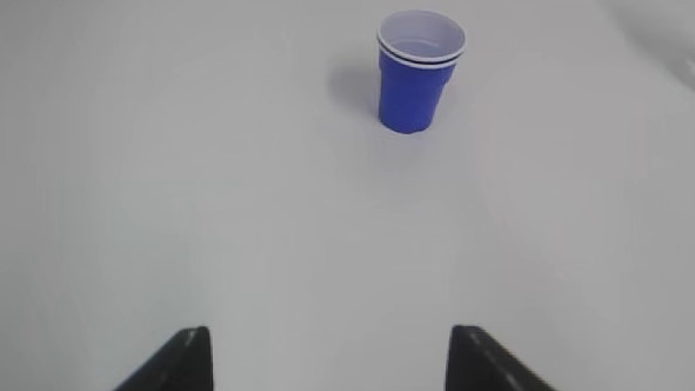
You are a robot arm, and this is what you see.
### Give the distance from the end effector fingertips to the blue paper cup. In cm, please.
44.3

